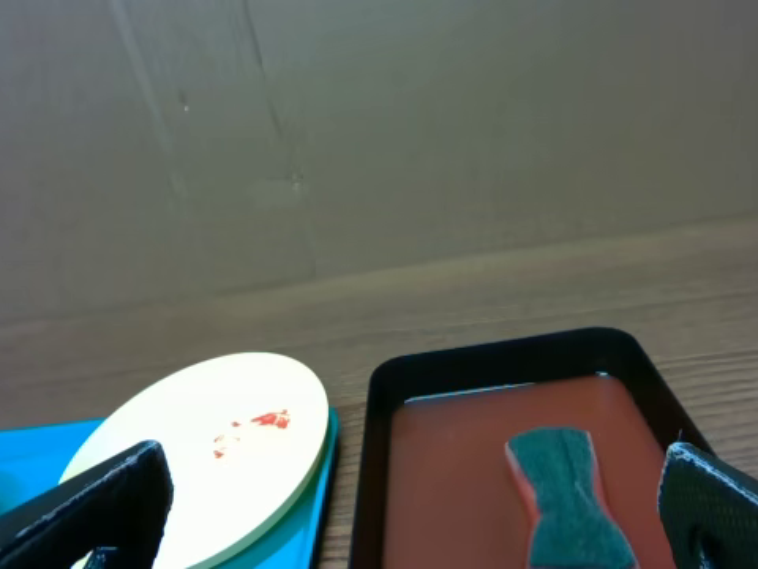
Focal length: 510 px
Does the sponge near (567, 490) lie closer than 40 cm to the tips of the claw? Answer yes or no.
yes

